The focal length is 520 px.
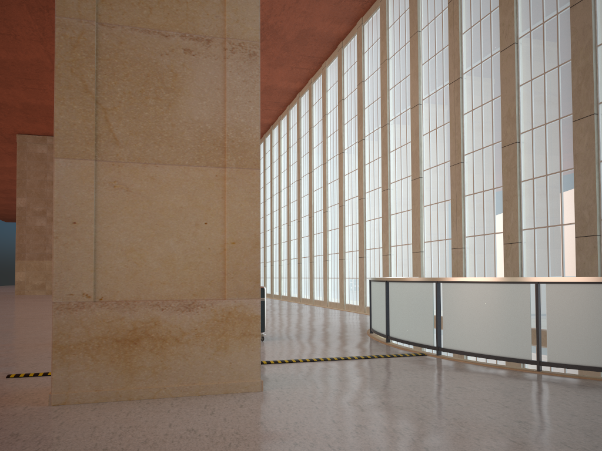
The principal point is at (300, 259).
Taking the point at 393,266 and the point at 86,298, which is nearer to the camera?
the point at 86,298

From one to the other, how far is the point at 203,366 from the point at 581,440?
5103 millimetres

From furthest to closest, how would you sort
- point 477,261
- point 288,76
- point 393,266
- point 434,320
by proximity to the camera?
point 288,76 → point 393,266 → point 434,320 → point 477,261

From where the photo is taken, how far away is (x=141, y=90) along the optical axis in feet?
25.8

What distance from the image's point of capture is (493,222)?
1949 cm

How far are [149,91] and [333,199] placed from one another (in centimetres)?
2870

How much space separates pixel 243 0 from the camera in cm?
833

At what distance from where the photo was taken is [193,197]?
8.03 meters

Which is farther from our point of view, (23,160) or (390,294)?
(23,160)

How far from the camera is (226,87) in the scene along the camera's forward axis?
8.23m

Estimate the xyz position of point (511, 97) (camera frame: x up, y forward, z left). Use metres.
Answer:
(5.72, 18.36, -7.42)

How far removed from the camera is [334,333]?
16.5 metres

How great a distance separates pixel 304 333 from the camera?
16411 mm

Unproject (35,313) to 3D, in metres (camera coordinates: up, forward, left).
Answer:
(-2.75, 26.62, 13.58)

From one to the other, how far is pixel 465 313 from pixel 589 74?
9.15 m

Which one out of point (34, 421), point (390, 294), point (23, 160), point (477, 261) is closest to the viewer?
point (34, 421)

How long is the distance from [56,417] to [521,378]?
292 inches

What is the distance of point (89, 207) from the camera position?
24.8 ft

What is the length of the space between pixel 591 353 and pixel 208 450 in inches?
279

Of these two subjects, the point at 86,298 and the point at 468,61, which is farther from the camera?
the point at 468,61

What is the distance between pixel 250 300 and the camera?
8201 millimetres

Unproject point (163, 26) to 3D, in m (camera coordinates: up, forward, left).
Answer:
(3.58, 7.98, 2.12)

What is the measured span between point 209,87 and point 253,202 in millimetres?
1920
